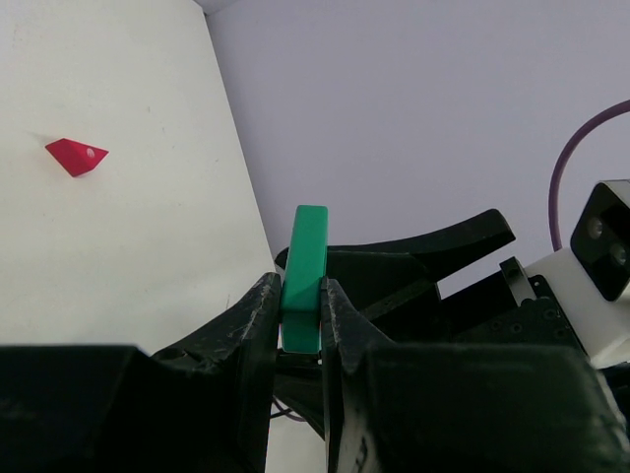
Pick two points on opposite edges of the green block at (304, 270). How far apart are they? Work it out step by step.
Real size ≈ 6.3 cm
Edges: (298, 352), (309, 206)
Size in pixels = √((309 - 298)² + (352 - 206)²) = 146 px
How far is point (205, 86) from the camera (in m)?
0.777
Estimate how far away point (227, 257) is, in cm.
70.1
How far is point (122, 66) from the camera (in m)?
0.555
